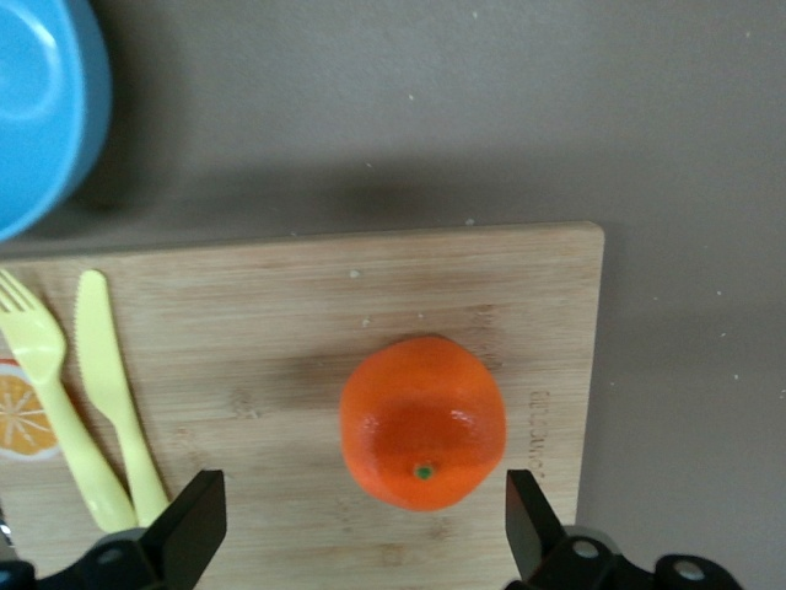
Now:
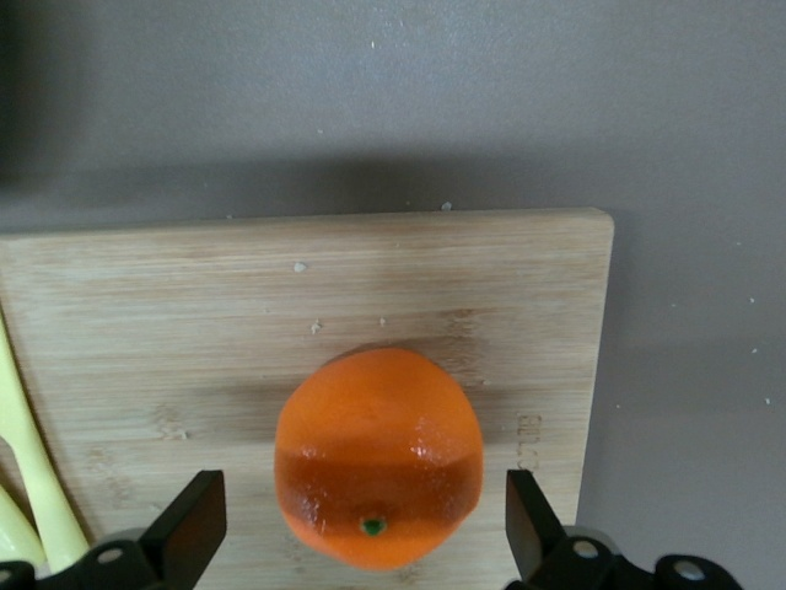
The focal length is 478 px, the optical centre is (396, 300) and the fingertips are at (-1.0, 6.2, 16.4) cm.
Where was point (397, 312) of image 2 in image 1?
[432, 308]
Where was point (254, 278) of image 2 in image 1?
[317, 283]
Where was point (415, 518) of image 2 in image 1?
[456, 466]
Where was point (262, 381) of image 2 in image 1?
[321, 367]
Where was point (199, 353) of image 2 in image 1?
[270, 345]
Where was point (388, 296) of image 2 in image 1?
[425, 296]
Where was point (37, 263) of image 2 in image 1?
[143, 275]
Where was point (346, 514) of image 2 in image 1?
[402, 464]
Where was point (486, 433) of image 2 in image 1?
[506, 406]
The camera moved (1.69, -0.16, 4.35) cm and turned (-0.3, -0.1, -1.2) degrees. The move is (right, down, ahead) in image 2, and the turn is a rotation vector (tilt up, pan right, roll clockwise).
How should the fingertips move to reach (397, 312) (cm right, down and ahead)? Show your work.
Match in image 1: (432, 308)
Lens distortion: small
With the camera's turn undone = (432, 308) rotated by (0.3, 0.1, 1.2) degrees = (433, 306)
Disparity in x = 433 − 397 = 36 px
Pixels from centre = 433 − 396 = 37 px
Depth = (focal length × move right − pixels from centre × move ahead) / disparity = (478 × 1.69 − 37 × 4.35) / 36 = (807.82 − 160.95) / 36 = 646.87 / 36 = 18.0 cm
Right of the camera = (x − centre x) × depth / focal length = (397 − 396) × 18.0 / 478 = 0.0 cm
Down from the camera = (y − centre y) × depth / focal length = (312 − 300) × 18.0 / 478 = 0.5 cm
From the fingertips = (right, down, depth) − fingertips = (0.0, 0.5, 18.0) − (-1.0, 6.2, 16.4) = (1.0, -5.7, 1.6) cm
Between the fingers? no
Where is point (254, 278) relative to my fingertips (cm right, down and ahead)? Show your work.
Match in image 1: (317, 283)
Lens distortion: small
With the camera's turn undone = (317, 283) rotated by (0.3, 0.1, 1.2) degrees = (318, 279)
Disparity in x = 318 − 254 = 64 px
Pixels from centre = 318 − 396 = -78 px
Depth = (focal length × move right − pixels from centre × move ahead) / disparity = (478 × 1.69 − (-78) × 4.35) / 64 = (807.82 − (-339.3)) / 64 = 1147.12 / 64 = 17.9 cm
Right of the camera = (x − centre x) × depth / focal length = (254 − 396) × 17.9 / 478 = -5.3 cm
Down from the camera = (y − centre y) × depth / focal length = (278 − 300) × 17.9 / 478 = -0.8 cm
From the fingertips = (right, down, depth) − fingertips = (-5.3, -0.8, 17.9) − (-1.0, 6.2, 16.4) = (-4.3, -7.0, 1.5) cm
Between the fingers? no
